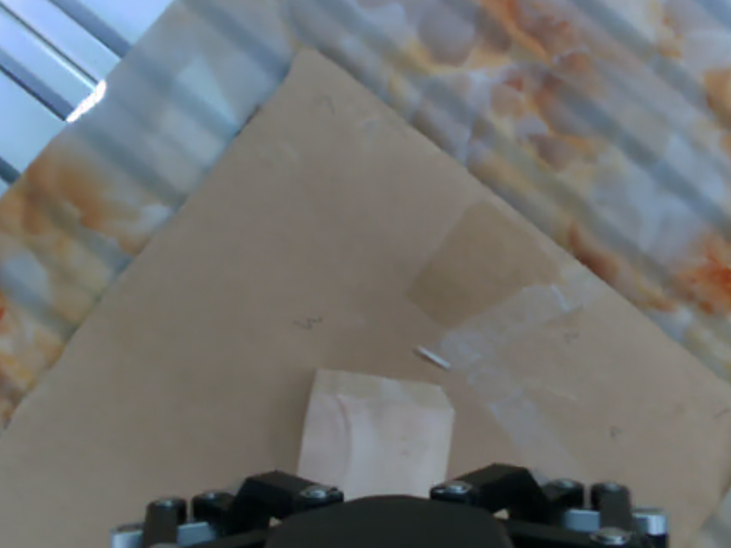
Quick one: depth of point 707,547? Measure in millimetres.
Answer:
approximately 386 mm
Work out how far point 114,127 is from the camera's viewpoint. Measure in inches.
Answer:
approximately 14.8 in
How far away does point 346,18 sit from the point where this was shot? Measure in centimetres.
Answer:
approximately 37.7 cm
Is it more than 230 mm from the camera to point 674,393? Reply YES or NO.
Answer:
YES
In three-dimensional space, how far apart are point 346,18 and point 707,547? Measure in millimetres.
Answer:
approximately 316 mm
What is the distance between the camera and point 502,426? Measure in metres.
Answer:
approximately 0.376 m
